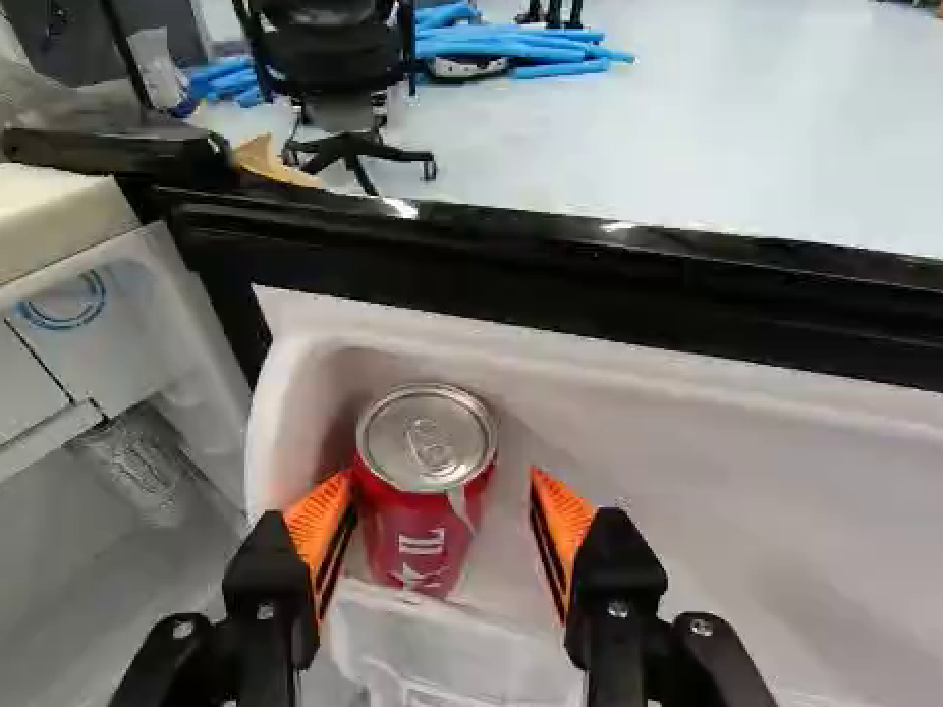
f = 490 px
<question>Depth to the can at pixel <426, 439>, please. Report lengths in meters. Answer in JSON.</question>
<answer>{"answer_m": 0.181}</answer>
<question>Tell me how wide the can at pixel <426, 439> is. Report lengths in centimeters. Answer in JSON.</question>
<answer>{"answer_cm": 4.8}</answer>
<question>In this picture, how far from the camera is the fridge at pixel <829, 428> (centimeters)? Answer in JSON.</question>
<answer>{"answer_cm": 16.2}</answer>
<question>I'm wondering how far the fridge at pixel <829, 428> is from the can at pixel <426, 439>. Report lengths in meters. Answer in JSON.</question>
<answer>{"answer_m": 0.137}</answer>
